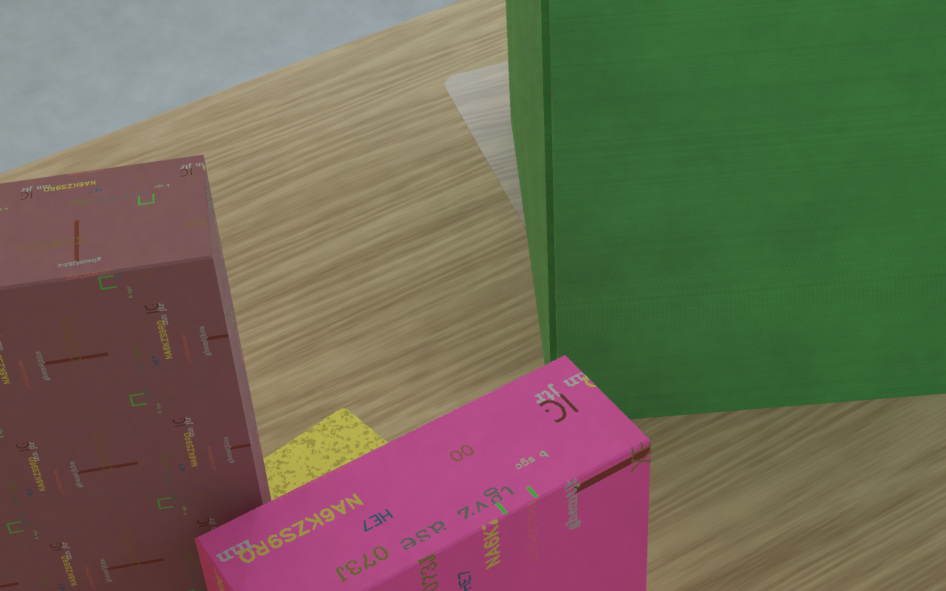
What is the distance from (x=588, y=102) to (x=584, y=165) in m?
0.036

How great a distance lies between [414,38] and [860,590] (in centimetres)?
54.2

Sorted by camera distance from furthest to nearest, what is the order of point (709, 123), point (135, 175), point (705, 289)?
point (705, 289)
point (709, 123)
point (135, 175)

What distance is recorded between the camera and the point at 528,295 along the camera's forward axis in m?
0.985

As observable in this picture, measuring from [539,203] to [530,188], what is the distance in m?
0.073

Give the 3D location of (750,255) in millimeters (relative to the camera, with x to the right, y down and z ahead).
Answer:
(137, -20, 835)

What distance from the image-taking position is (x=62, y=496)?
1.995 ft

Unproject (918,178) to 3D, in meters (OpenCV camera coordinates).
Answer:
(0.213, -0.056, 0.808)

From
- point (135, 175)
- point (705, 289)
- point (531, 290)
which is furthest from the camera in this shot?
point (531, 290)

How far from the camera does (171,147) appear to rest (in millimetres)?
1108

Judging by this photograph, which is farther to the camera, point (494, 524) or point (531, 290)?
point (531, 290)

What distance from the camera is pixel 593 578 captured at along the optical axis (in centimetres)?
66.5

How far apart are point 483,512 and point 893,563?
0.994 ft

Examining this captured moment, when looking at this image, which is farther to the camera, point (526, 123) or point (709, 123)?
point (526, 123)

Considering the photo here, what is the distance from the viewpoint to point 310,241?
1.031 metres

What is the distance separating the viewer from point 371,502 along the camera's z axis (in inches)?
24.21

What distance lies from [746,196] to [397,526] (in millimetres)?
288

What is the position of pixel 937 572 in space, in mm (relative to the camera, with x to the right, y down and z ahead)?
(226, 135, 823)

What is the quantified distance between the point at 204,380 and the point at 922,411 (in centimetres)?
46.2

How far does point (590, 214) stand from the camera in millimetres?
810

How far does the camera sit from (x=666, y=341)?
871mm

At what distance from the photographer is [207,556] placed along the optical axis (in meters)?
0.601

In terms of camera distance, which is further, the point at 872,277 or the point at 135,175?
the point at 872,277
